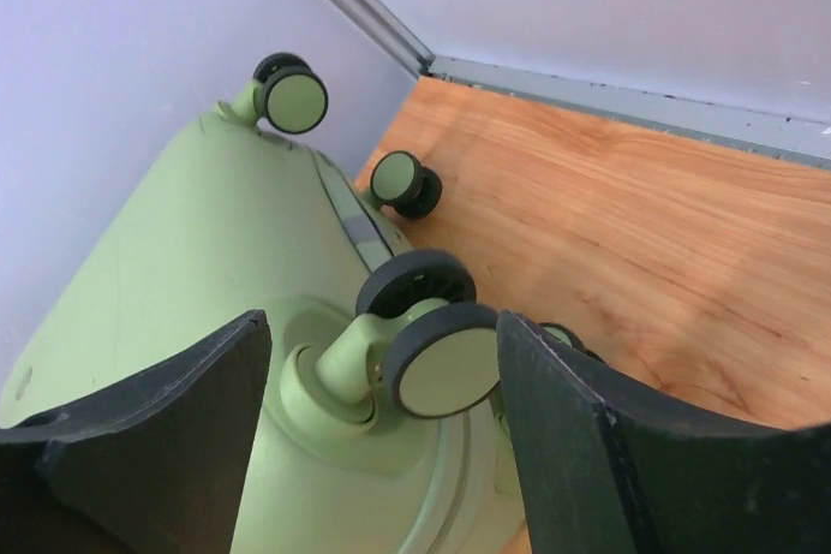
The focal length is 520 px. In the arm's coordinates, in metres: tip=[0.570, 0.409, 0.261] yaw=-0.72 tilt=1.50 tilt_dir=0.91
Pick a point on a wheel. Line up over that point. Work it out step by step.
Wheel: pixel (438, 364)
Spot straight below the gripper: (651, 465)
Offset right in the image ≈ -0.011 m
Offset up in the image ≈ 0.006 m
Image right, in the arm's axes = (cos(yaw), sin(yaw)) = (cos(-0.72), sin(-0.72)) = (0.752, -0.659)
Image up, in the arm's axes = (-sin(yaw), cos(yaw)) = (0.659, 0.752)
Move = offset right · image right + offset up · image up = -0.011 · (0.752, -0.659) + 0.006 · (0.659, 0.752) = (-0.004, 0.012) m
New position = tip + move = (0.570, 0.409) + (-0.004, 0.012) = (0.566, 0.421) m
Distance to move = √((-0.004)² + 0.012²) = 0.013 m
Already lined up (within 0.02 m)? 0.013 < 0.02, so yes
